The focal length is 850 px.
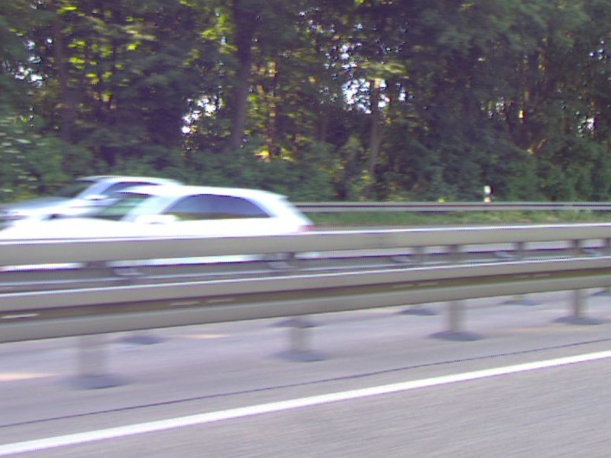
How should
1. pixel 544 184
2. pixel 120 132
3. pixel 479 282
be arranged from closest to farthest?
1. pixel 479 282
2. pixel 120 132
3. pixel 544 184

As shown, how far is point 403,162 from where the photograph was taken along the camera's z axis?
1721 inches

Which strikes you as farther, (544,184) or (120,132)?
(544,184)

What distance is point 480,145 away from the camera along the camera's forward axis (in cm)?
3725

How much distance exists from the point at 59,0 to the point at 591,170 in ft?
90.2

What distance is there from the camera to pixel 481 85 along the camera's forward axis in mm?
34200

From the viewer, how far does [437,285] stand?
8190 mm

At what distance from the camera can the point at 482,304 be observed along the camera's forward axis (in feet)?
36.4

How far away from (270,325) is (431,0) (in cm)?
2226

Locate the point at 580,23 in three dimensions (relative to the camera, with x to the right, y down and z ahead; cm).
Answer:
(1045, -774, 3524)

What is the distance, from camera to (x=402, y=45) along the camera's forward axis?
31728 millimetres

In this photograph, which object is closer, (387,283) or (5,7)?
(387,283)

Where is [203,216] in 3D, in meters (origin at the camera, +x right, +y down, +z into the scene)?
(-1.45, -0.18, 11.88)

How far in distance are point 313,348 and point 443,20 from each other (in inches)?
907

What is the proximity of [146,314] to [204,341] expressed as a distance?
6.14 feet

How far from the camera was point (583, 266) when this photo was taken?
9782 millimetres

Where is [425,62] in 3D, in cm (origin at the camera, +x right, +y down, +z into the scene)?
(422, -580, 3172)

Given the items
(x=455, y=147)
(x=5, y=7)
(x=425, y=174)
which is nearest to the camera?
(x=5, y=7)

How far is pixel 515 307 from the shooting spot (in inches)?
424

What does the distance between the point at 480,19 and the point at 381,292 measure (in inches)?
917

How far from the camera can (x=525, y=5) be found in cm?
2934

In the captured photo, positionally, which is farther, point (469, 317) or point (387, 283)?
point (469, 317)

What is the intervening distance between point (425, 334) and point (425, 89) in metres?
27.7
